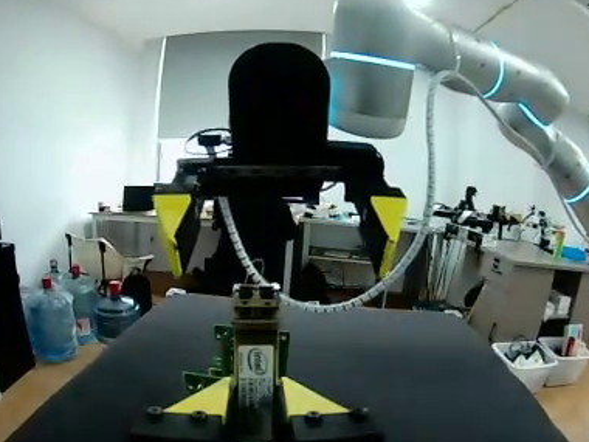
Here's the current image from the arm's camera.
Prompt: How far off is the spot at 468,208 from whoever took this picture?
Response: 2.12 meters

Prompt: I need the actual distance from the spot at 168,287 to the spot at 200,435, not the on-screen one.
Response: 3.03 meters

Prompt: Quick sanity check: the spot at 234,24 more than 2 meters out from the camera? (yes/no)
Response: yes

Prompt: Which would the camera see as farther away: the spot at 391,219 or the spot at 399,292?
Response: the spot at 399,292

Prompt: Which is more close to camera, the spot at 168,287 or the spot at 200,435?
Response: the spot at 200,435

